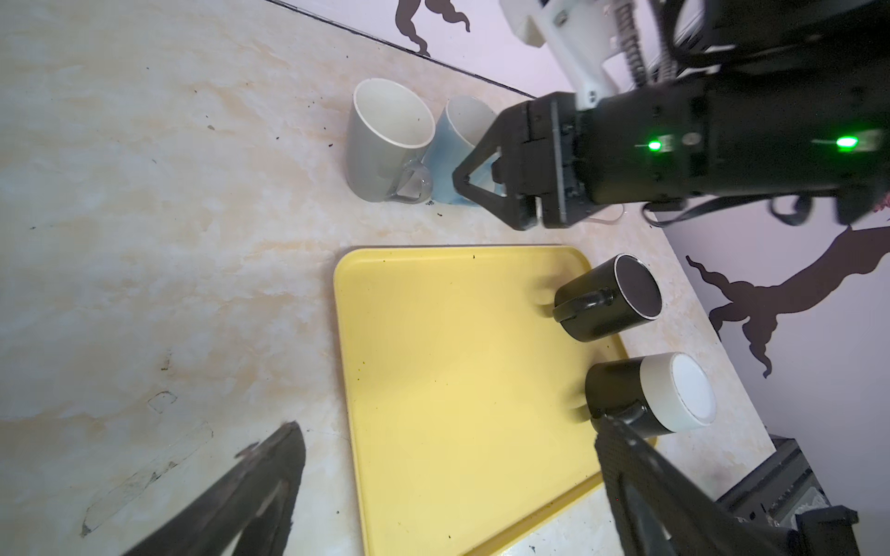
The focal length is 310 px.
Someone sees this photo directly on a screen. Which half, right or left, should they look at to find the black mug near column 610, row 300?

right

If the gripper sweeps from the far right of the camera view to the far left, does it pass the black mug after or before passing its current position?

before

